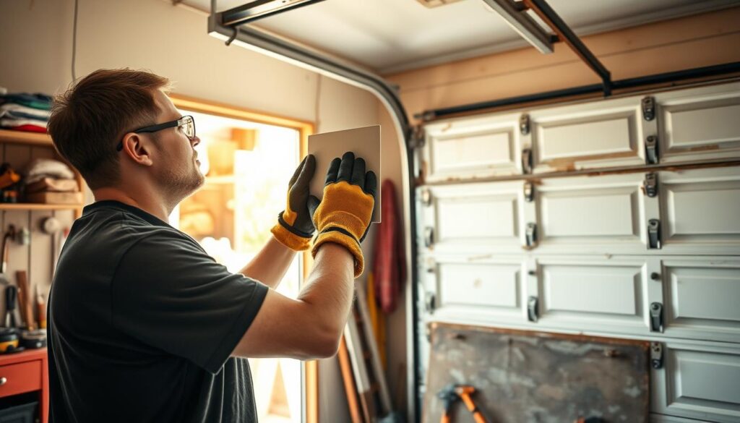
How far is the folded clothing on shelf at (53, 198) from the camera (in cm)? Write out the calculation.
Opposite edges: (25, 197), (81, 197)
Actual size ~ 25.2 cm
Apparent size = 81 - 25 = 56 px
Focal length ~ 510 px
Depth = focal length * actual size / apparent size = 510 * 25.2 / 56 = 229.5 cm
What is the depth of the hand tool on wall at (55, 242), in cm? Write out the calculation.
Opposite edges: (44, 218), (52, 278)
Actual size ~ 28.3 cm
Apparent size = sqrt((52 - 44)**2 + (278 - 218)**2) = 61 px
Depth = focal length * actual size / apparent size = 510 * 28.3 / 61 = 236.6 cm
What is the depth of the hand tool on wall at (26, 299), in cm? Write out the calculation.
Opposite edges: (21, 269), (29, 329)
Actual size ~ 26.9 cm
Apparent size = sqrt((29 - 21)**2 + (329 - 269)**2) = 61 px
Depth = focal length * actual size / apparent size = 510 * 26.9 / 61 = 224.9 cm
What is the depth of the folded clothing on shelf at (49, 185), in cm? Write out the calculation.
Opposite edges: (24, 185), (79, 185)
Actual size ~ 24.3 cm
Apparent size = 79 - 24 = 55 px
Depth = focal length * actual size / apparent size = 510 * 24.3 / 55 = 225.3 cm
